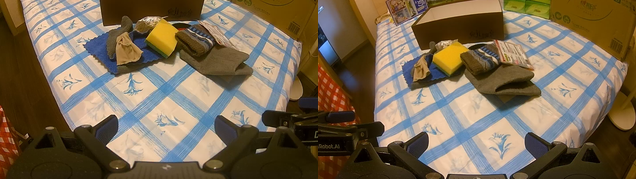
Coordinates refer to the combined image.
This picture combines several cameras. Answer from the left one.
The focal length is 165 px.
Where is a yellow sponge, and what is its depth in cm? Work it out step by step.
Position in the image: (162, 37)
Opposite edges: (152, 29), (175, 46)
Apparent size = √((175 − 152)² + (46 − 29)²) = 29 px
Actual size ≈ 7.0 cm
Depth = focal length × actual size / apparent size = 165 × 7.0 / 29 = 39.8 cm
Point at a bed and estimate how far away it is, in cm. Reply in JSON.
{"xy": [149, 104], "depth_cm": 34.4}
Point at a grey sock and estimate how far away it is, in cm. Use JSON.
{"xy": [118, 34], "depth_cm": 44.6}
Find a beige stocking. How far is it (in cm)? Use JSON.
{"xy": [126, 49], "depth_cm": 36.8}
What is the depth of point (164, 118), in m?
0.33
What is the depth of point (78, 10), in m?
0.57
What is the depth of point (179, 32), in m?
0.43
